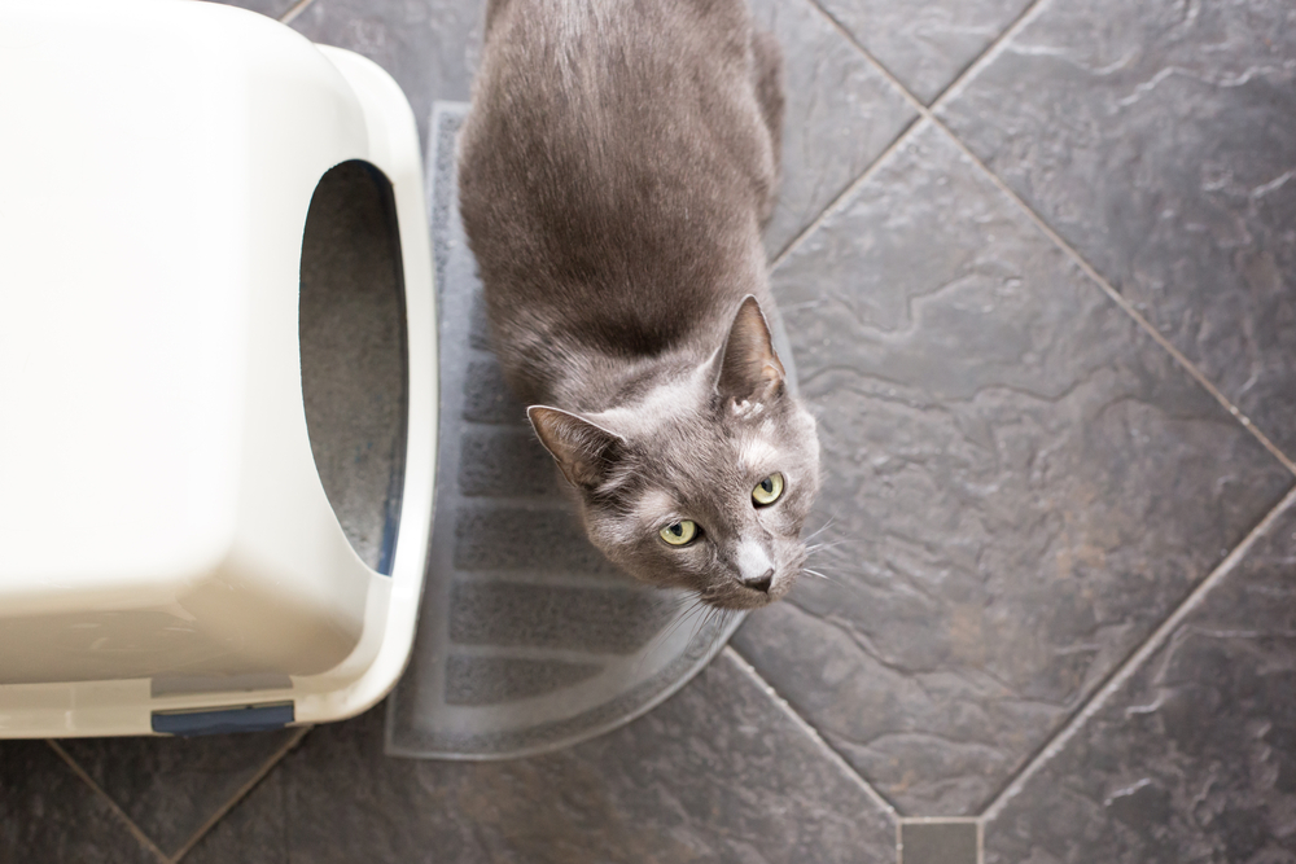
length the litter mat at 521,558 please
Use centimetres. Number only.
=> 40.0
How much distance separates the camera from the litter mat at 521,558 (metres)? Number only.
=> 0.650
